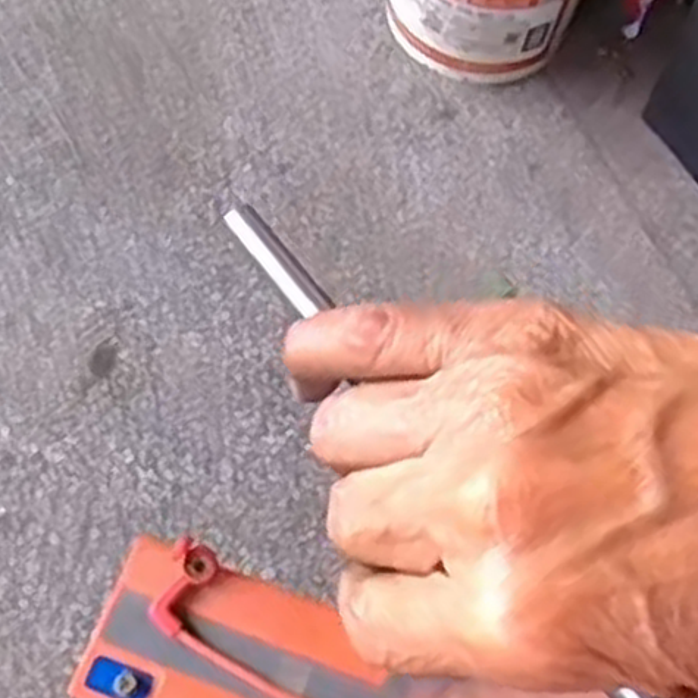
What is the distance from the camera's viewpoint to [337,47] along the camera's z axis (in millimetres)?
842

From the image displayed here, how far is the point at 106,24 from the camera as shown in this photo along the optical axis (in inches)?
33.15

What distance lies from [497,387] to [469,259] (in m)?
0.574

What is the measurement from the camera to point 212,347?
0.733 m

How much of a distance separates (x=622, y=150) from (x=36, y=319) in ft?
1.476

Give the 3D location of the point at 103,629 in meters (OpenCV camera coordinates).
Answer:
(-0.111, 0.126, 0.496)

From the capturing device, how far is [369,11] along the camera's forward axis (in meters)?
0.856

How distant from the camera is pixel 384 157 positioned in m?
0.799

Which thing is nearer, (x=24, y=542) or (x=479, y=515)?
(x=479, y=515)

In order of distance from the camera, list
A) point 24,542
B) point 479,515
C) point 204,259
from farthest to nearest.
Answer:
point 204,259
point 24,542
point 479,515

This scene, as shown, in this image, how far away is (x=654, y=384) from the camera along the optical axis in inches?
7.93

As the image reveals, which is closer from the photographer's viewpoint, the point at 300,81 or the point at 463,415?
the point at 463,415

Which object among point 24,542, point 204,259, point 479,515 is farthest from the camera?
point 204,259

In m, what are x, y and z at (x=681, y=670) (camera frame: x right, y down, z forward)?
(0.060, 0.058, 0.194)

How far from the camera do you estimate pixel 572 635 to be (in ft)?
0.616

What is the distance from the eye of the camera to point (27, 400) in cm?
71.5

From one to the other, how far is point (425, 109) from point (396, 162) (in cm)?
5.4

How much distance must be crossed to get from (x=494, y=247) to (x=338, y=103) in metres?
0.168

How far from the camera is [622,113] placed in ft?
2.705

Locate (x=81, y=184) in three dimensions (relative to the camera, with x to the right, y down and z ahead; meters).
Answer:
(-0.194, -0.120, 0.780)

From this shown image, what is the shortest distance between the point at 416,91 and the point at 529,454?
66.9cm

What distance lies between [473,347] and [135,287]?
0.565 meters

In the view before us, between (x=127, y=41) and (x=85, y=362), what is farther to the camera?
(x=127, y=41)
